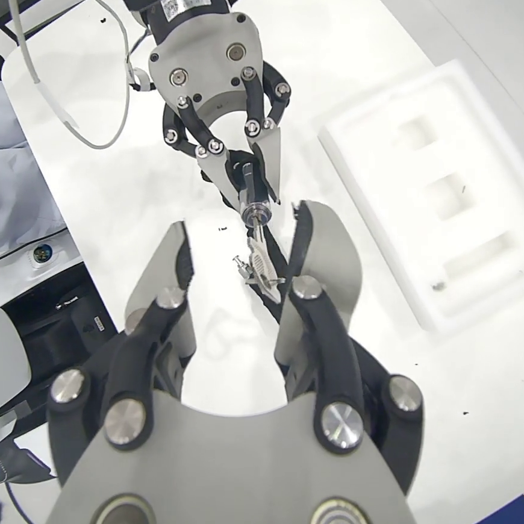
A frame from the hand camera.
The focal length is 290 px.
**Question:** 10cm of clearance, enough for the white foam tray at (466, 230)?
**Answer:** Nope.

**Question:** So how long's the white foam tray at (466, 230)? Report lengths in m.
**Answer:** Roughly 0.313m.

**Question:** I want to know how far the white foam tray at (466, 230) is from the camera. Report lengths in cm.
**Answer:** Roughly 35.4cm.

